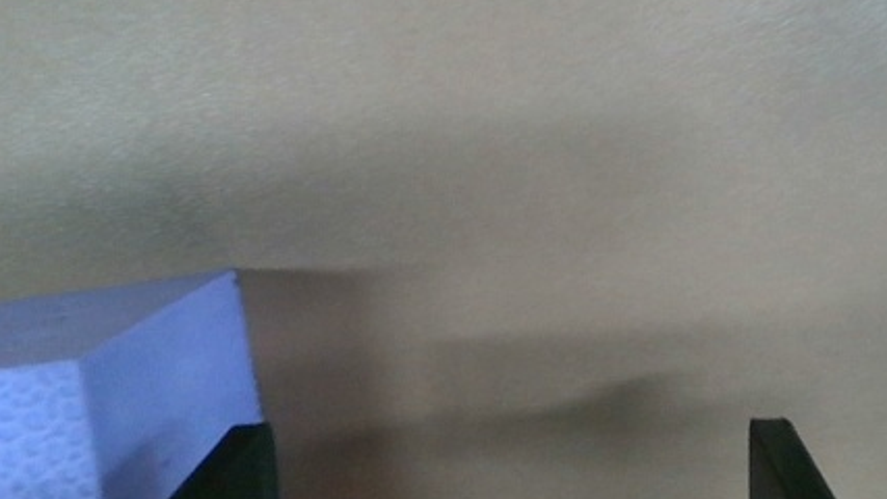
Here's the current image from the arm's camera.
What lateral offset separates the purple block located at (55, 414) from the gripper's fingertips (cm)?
left: 7.5
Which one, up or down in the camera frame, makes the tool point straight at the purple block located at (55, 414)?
up
